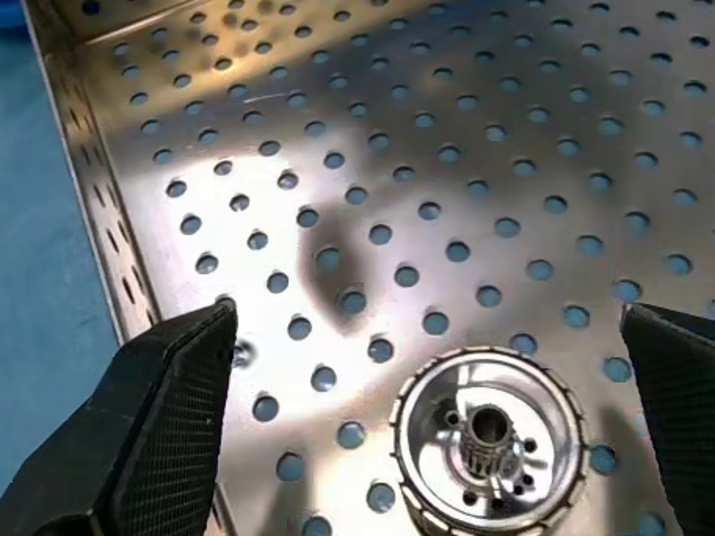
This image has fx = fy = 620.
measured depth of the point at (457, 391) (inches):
5.0
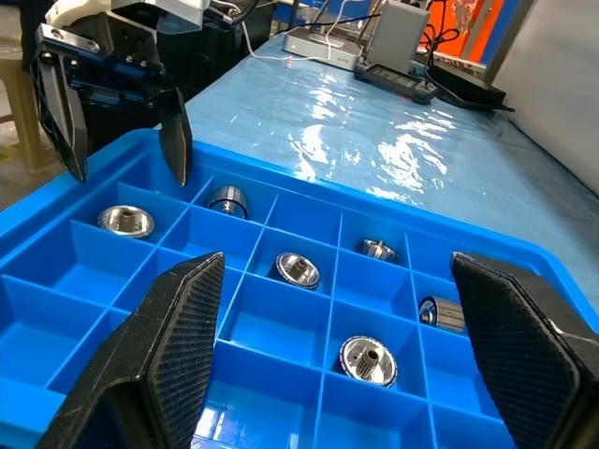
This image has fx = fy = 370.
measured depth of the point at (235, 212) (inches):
11.0
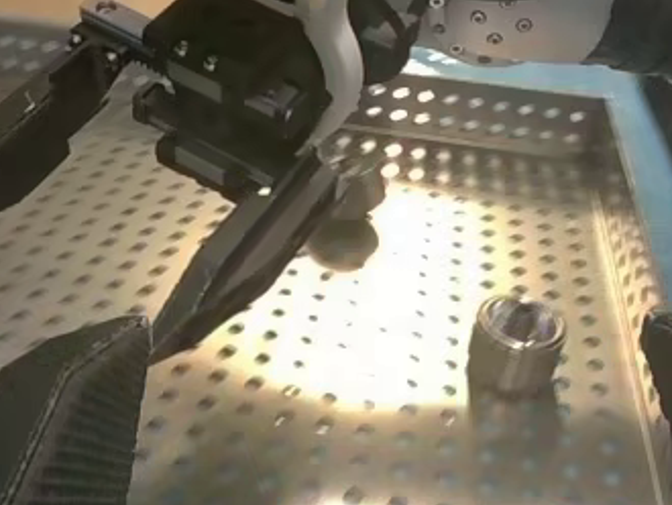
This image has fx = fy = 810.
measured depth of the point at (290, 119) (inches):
9.5
